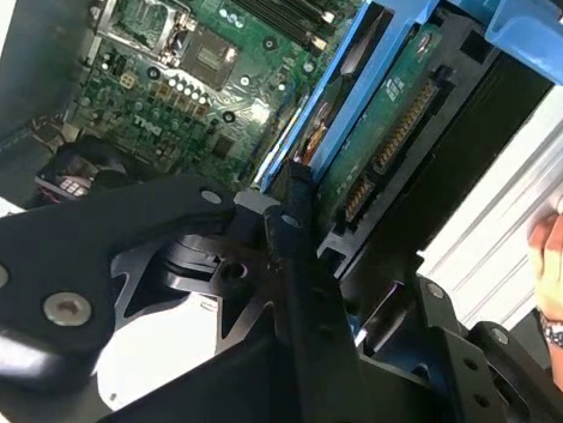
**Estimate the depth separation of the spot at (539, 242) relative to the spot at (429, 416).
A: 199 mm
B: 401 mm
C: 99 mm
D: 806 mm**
B

